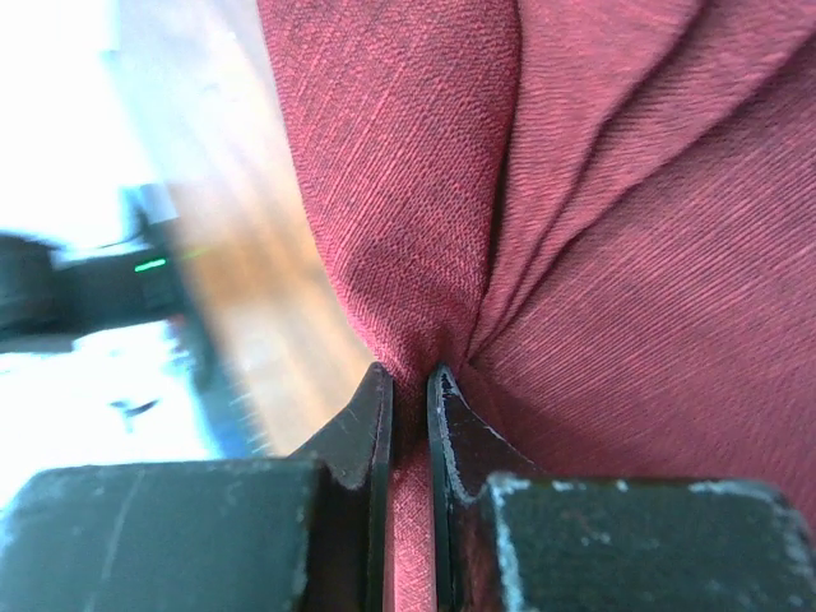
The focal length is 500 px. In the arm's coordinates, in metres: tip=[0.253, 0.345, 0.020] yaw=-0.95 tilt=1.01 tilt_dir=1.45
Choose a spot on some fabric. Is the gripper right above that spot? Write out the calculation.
Fabric: pixel (559, 191)
Where the gripper would land: (447, 363)
Offset right in the image ≈ 0.042 m
Offset up in the image ≈ 0.054 m
Image right, in the arm's axes = (cos(yaw), sin(yaw)) = (cos(-0.95), sin(-0.95)) = (0.582, -0.813)
Image up, in the arm's axes = (-sin(yaw), cos(yaw)) = (0.813, 0.582)
Move = offset right * image right + offset up * image up = 0.042 * (0.582, -0.813) + 0.054 * (0.813, 0.582) = (0.068, -0.003) m
New position = tip + move = (0.253, 0.345) + (0.068, -0.003) = (0.321, 0.342) m
Distance to move = sqrt(0.068^2 + (-0.003)^2) = 0.068 m
Lined up (within 0.02 m)? 0.068 >= 0.02, so no
